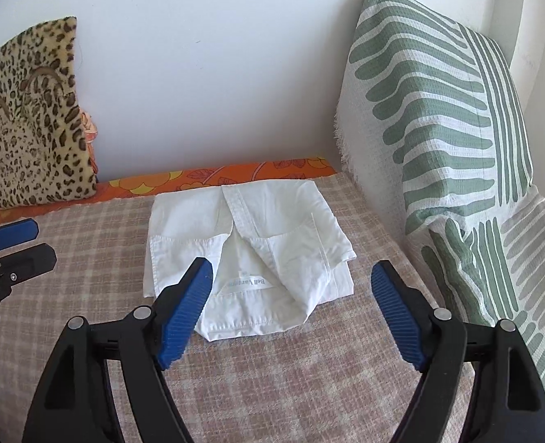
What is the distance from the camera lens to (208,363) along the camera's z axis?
0.257 meters

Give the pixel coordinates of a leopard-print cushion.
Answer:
(32, 115)

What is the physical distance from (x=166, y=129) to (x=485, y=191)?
0.762 metres

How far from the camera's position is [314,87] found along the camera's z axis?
0.564 metres

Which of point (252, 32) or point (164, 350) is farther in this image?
point (252, 32)

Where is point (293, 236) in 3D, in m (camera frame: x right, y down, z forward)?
(0.026, 0.018, 0.310)

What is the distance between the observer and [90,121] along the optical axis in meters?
0.388

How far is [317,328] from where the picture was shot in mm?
299

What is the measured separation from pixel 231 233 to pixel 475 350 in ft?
0.940

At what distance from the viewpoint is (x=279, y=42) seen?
0.466m

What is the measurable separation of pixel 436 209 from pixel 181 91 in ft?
1.826

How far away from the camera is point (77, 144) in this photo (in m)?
0.396

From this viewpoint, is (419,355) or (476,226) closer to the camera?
(419,355)

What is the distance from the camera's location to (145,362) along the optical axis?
0.191 feet

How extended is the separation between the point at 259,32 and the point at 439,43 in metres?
0.420

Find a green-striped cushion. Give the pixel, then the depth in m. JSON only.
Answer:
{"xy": [443, 109], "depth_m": 0.370}

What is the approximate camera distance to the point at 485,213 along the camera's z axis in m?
0.433

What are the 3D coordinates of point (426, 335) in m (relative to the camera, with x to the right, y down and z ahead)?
(0.051, 0.040, 0.067)
